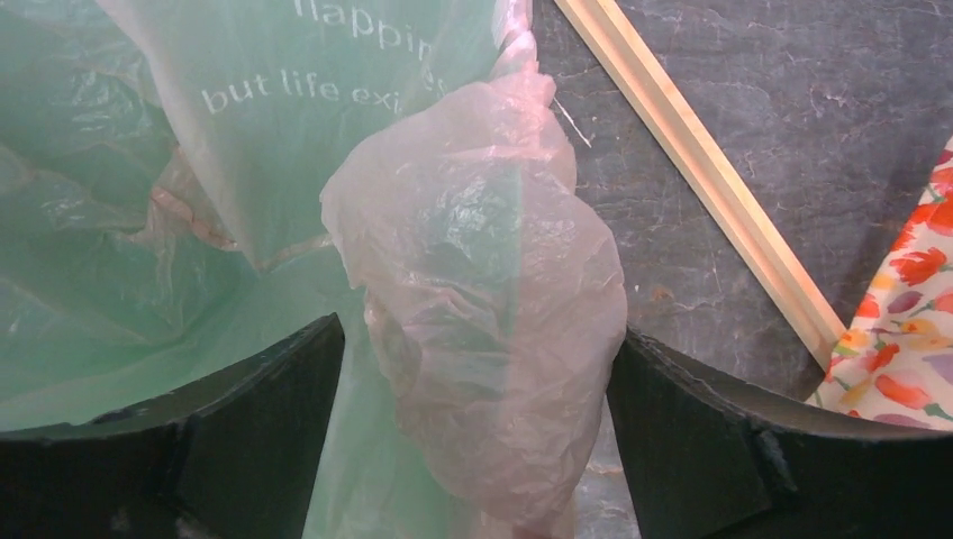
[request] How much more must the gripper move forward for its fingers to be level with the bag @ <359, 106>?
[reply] 80 mm
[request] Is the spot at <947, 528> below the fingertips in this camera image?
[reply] Yep
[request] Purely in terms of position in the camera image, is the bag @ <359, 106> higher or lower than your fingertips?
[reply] Higher
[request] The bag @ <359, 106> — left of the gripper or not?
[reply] Yep
